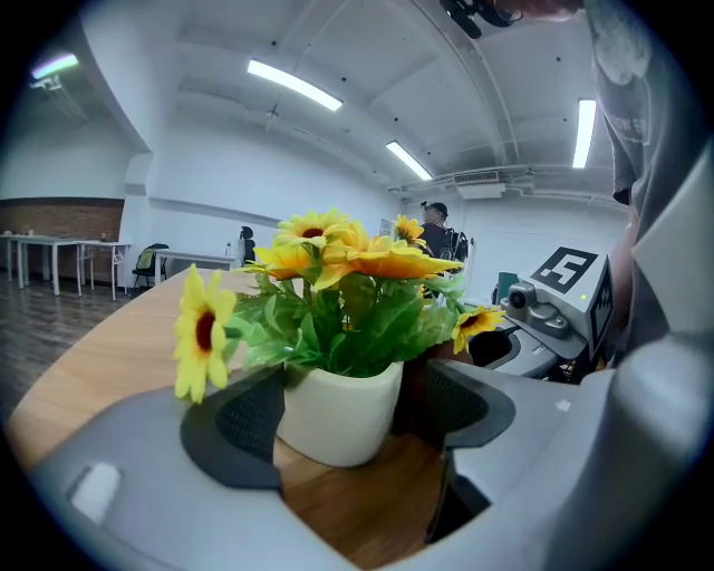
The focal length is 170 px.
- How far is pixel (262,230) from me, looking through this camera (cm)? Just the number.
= 272.4
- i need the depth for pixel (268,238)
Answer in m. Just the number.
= 2.811
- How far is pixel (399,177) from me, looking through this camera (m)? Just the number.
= 3.836
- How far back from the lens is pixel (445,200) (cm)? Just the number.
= 386.2
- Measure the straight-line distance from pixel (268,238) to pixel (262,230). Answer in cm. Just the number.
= 17.3
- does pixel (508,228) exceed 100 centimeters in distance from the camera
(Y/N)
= Y.
